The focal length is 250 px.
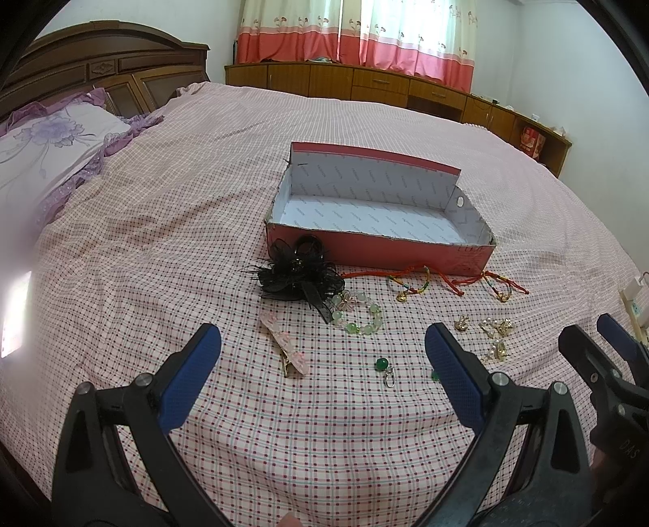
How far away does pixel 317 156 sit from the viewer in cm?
35.0

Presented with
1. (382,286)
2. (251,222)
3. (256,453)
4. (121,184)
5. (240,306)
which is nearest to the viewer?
(256,453)

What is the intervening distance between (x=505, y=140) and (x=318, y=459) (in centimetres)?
263.2

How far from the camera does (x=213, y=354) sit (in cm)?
9.6

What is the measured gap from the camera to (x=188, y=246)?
275 millimetres

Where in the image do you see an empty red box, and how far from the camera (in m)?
(377, 253), 0.257 m

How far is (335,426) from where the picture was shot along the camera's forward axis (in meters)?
0.14

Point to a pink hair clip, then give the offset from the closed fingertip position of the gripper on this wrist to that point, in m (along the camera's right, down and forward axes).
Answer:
(284, 345), offset (-0.028, 0.034, 0.058)

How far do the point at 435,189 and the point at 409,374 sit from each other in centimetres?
30.5

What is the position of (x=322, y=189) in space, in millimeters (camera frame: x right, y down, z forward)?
(3, -111, 390)

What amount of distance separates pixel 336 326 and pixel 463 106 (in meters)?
2.57

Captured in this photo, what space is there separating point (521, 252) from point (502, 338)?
18.9 centimetres

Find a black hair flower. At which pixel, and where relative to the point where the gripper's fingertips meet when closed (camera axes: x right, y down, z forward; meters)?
[294, 276], offset (-0.023, -0.020, 0.087)

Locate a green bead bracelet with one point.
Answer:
[357,314]

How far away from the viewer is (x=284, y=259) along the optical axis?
223 millimetres

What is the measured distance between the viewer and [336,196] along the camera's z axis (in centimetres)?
39.6

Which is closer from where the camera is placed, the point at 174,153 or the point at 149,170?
the point at 149,170

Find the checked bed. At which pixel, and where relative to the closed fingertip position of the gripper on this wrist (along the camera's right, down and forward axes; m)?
(142, 251), offset (-0.230, -0.044, 0.132)

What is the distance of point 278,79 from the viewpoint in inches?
68.68

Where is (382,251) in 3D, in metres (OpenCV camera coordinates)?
(0.064, -0.008, 0.254)

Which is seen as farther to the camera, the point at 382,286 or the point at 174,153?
the point at 174,153

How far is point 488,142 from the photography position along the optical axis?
912mm
